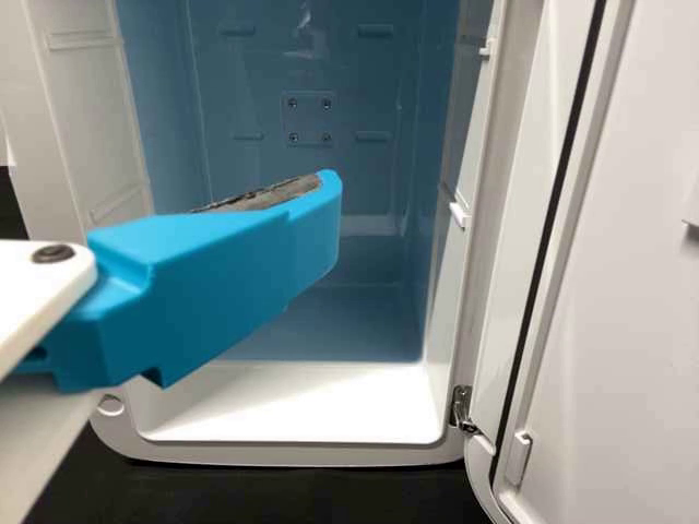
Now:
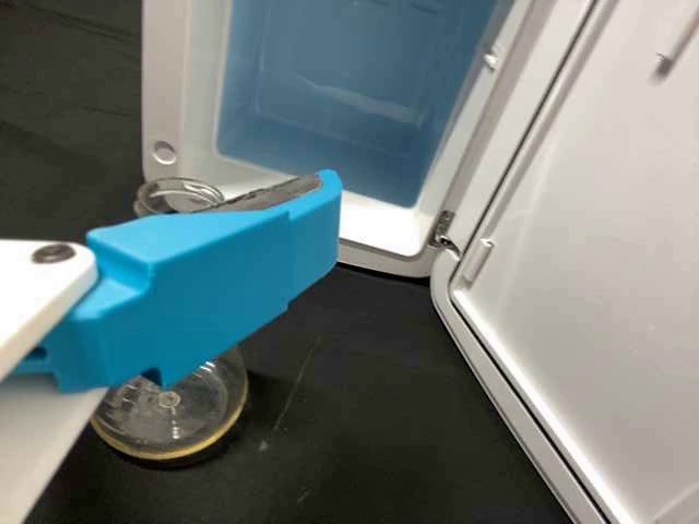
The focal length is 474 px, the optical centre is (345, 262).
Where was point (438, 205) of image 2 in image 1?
[447, 380]
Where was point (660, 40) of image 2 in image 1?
[680, 203]
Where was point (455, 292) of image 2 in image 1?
[502, 496]
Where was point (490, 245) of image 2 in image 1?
[529, 440]
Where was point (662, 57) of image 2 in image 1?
[688, 224]
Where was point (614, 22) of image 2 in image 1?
[603, 174]
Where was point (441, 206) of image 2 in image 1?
[451, 382]
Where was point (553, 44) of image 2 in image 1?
[528, 199]
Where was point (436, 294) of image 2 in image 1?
[478, 493]
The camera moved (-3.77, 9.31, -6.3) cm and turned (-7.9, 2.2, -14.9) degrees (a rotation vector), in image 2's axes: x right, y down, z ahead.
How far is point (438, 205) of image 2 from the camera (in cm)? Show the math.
In image 1: (447, 380)
Lens distortion: small
With the camera's turn undone = (447, 380) rotated by (7.9, -2.2, 14.9) degrees = (402, 332)
Shift in y = 332 - 205 = 127 px
Pixels from centre = 332 - 262 = 70 px
Depth = (focal length * move down - pixels from centre * move ahead) / shift = (474 * 9.31 - 70 * (-6.3)) / 127 = (4412.94 - (-441)) / 127 = 4853.94 / 127 = 38.2 cm
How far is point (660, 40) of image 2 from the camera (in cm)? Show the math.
In image 1: (680, 203)
Lens distortion: small
With the camera's turn undone = (680, 203) rotated by (7.9, -2.2, 14.9) degrees = (670, 224)
Shift in y = 224 - 40 = 184 px
Pixels from centre = 224 - 262 = -38 px
Depth = (focal length * move down - pixels from centre * move ahead) / shift = (474 * 9.31 - (-38) * (-6.3)) / 184 = (4412.94 - 239.4) / 184 = 4173.54 / 184 = 22.7 cm
